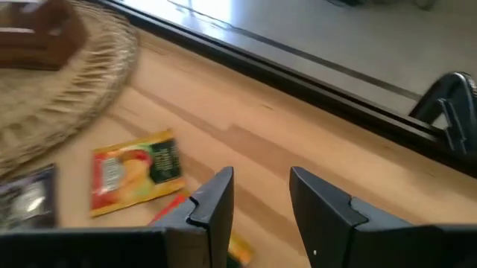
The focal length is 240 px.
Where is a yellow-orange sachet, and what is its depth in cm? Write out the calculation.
Location: (136, 181)
Edges: (92, 183), (180, 160)
Size in the image = √((180 - 92)² + (183 - 160)²) = 91 px
True size ≈ 7.6 cm
Distance from the camera = focal length · true size / size in the image = 240 · 7.6 / 91 = 20.0 cm
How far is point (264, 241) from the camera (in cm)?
17.8
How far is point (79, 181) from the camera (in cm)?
20.9
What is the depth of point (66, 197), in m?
0.200
